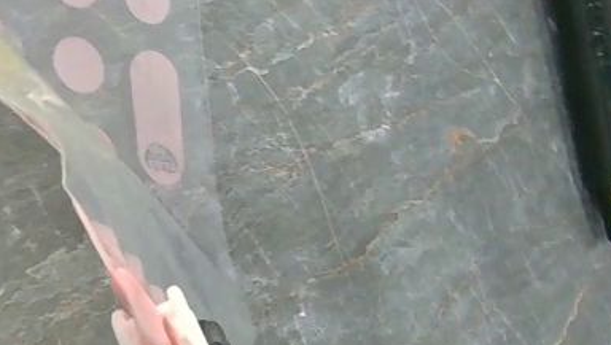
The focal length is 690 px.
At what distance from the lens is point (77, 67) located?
0.322m

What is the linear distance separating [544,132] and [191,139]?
0.245 metres

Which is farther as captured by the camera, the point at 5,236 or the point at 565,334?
the point at 565,334

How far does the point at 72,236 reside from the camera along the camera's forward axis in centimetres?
30.2

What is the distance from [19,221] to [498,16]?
0.331m

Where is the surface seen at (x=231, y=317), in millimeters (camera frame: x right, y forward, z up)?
(-37, 331, -71)

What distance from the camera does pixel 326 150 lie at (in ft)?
1.261

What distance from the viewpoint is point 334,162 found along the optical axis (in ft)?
1.265

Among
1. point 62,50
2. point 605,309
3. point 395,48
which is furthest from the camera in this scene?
point 605,309

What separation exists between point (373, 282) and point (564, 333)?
143mm

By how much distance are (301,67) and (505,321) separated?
0.192m

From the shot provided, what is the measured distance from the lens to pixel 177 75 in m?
0.349

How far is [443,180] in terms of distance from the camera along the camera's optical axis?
16.61 inches

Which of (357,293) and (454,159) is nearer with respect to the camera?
(357,293)

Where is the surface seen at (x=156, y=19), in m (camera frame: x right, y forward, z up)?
(-0.076, 0.350, 0.077)

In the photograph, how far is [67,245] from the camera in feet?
0.983

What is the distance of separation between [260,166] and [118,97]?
0.264 feet

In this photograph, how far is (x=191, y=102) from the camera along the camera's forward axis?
350 mm

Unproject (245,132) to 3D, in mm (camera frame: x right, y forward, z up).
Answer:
(-32, 361, 20)

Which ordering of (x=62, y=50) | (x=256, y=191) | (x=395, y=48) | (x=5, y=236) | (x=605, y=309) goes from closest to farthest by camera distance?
(x=5, y=236), (x=62, y=50), (x=256, y=191), (x=395, y=48), (x=605, y=309)

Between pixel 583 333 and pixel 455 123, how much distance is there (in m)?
0.156

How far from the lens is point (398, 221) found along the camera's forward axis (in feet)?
1.306

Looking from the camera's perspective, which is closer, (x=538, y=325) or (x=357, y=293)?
(x=357, y=293)
